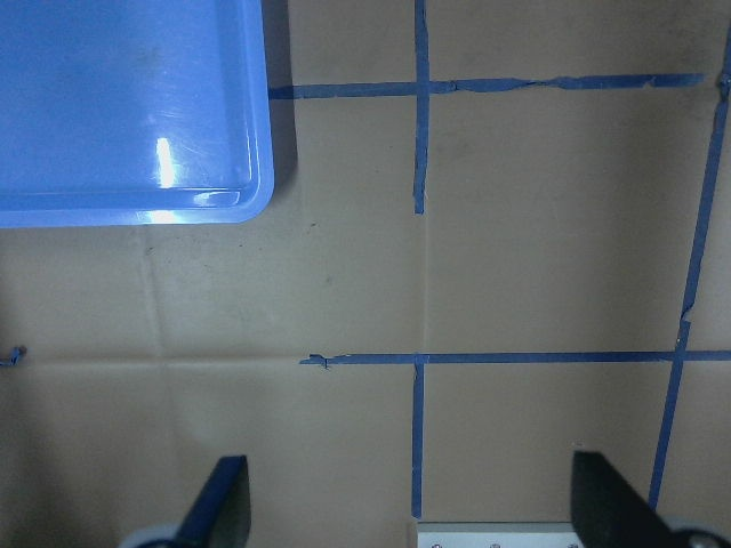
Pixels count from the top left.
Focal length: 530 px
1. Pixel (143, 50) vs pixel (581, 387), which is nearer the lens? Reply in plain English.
Pixel (143, 50) is nearer the lens.
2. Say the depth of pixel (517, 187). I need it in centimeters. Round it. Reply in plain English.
Somewhere near 44 centimeters.
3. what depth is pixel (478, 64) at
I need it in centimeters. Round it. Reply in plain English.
Depth: 41 centimeters.
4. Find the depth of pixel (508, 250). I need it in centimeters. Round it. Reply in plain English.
46 centimeters, roughly.
